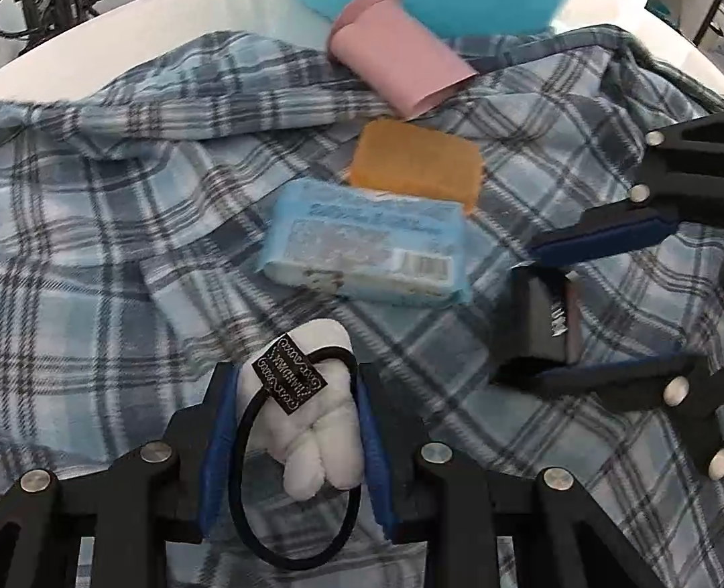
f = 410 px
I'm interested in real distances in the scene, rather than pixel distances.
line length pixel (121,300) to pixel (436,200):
13.8 cm.
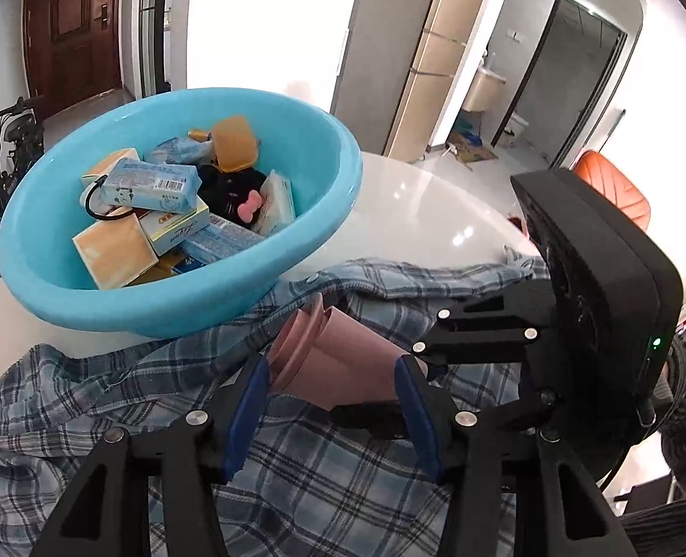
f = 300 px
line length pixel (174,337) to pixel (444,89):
196.8 cm.
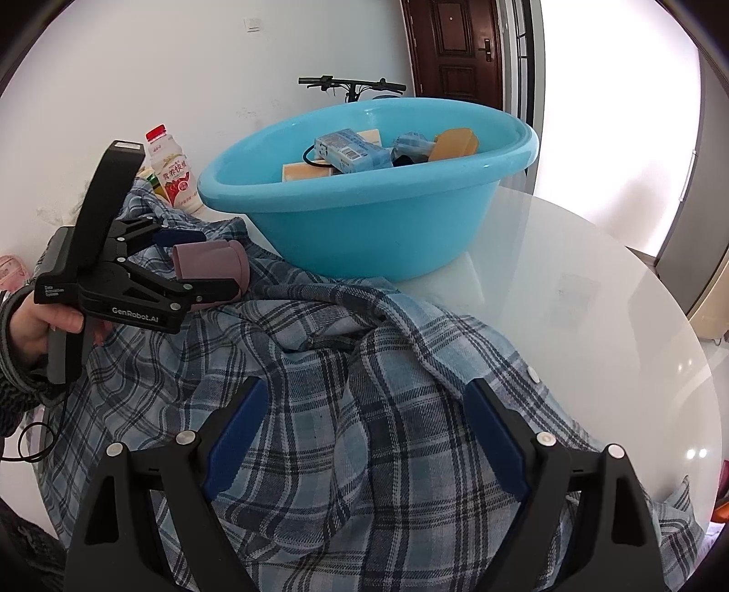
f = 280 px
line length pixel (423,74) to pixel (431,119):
385.8 cm.
